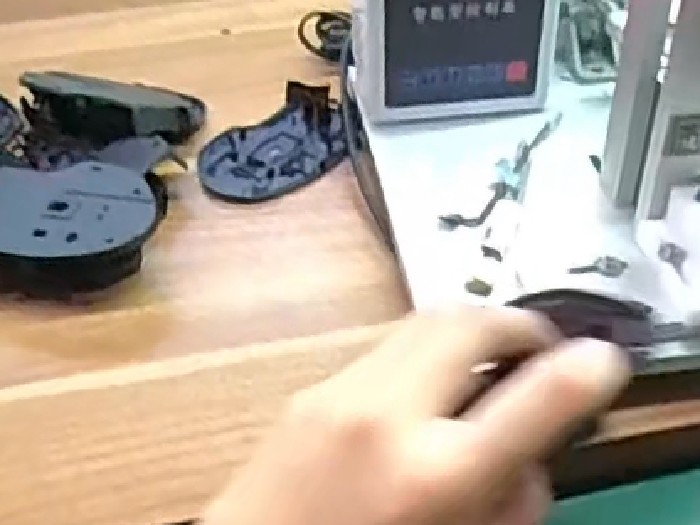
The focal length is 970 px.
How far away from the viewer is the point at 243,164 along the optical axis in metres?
0.584

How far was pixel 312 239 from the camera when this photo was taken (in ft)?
1.728

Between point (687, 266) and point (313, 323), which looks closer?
point (687, 266)

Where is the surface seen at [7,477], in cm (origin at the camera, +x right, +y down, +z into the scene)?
(-14.4, 9.1, 40.9)

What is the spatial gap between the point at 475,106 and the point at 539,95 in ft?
0.123

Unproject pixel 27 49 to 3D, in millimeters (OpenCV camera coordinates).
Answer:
(-230, -152, 691)

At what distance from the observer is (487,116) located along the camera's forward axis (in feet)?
1.876

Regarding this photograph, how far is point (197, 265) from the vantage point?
0.515m

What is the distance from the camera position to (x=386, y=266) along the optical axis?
0.510 metres

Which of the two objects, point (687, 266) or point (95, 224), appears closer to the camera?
point (687, 266)

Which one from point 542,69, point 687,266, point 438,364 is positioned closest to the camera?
point 438,364

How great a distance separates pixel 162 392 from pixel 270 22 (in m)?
0.379

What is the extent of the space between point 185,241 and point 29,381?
0.390 ft

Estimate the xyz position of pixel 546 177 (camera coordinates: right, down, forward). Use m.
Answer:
(0.105, -0.046, 0.524)

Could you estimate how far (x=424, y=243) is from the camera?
484mm

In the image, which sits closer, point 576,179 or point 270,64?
point 576,179

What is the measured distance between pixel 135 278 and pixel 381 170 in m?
0.146

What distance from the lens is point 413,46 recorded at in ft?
1.778

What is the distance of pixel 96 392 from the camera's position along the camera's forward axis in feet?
1.461

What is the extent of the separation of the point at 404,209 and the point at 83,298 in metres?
0.173

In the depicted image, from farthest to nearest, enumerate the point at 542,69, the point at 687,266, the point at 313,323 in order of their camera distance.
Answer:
the point at 542,69 → the point at 313,323 → the point at 687,266

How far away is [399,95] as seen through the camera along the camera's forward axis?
55.8 centimetres

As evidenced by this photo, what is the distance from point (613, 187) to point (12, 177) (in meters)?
0.320
